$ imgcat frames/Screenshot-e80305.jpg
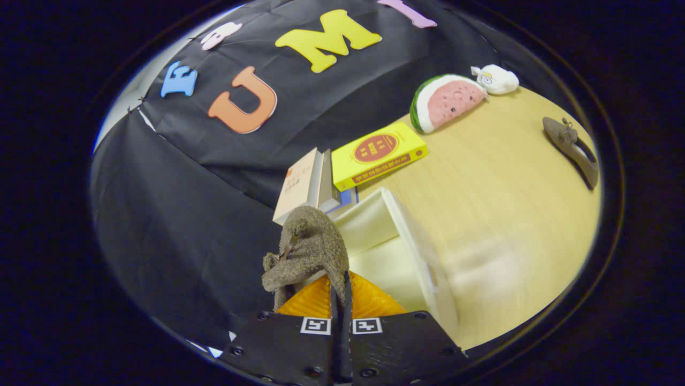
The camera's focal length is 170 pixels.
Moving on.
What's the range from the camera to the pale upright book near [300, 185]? Around 51.6 centimetres.
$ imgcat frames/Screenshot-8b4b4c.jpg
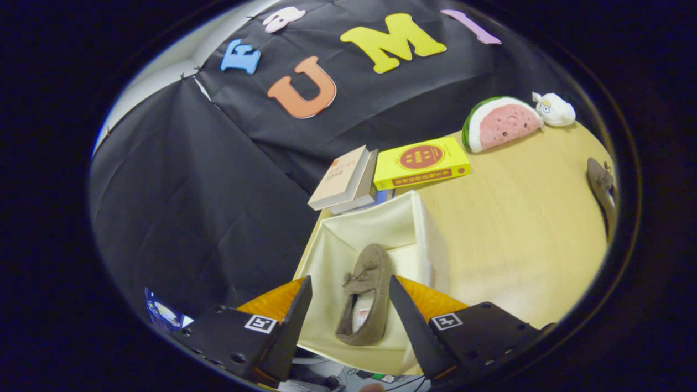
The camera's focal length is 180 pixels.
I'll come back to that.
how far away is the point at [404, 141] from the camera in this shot Approximately 75.5 centimetres.
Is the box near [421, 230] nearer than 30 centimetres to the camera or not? Yes
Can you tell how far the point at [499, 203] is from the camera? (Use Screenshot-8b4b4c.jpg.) I'd say 27.8 centimetres.
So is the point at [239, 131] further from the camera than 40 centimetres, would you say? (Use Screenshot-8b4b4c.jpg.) Yes
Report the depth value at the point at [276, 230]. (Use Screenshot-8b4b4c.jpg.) About 95.4 centimetres.
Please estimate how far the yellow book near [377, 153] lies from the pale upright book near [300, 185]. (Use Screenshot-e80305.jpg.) 25.5 centimetres or so.
